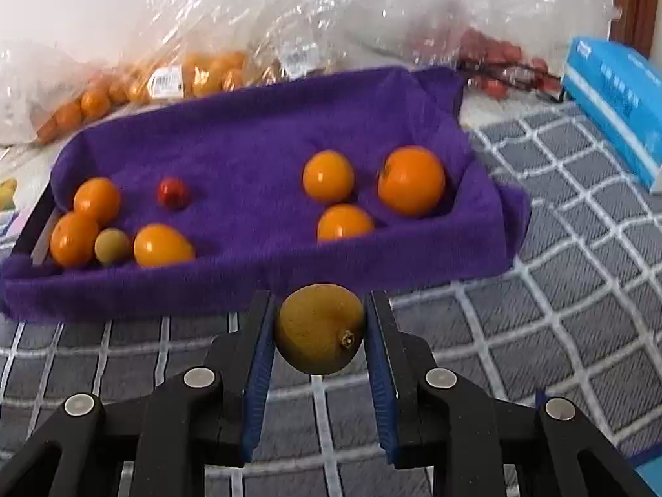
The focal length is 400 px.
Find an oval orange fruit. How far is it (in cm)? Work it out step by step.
Location: (329, 179)
Endpoints: (303, 177), (354, 177)
Span in pixels = 354 - 303 = 51 px
Actual span: about 3.3 cm
Distance from the camera = focal length * actual span / span in pixels = 400 * 3.3 / 51 = 25.9 cm
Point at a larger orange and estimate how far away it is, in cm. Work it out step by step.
Location: (411, 179)
Endpoints: (397, 211), (427, 150)
Span in pixels = sqrt((427 - 397)^2 + (211 - 150)^2) = 68 px
Actual span: about 4.2 cm
Distance from the camera = focal length * actual span / span in pixels = 400 * 4.2 / 68 = 24.7 cm
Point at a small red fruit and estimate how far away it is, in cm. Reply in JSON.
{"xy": [174, 194], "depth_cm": 27.6}
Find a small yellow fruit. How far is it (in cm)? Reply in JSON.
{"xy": [318, 328], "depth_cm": 10.2}
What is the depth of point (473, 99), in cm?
36.1
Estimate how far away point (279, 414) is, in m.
0.169
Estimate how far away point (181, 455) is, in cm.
5.3
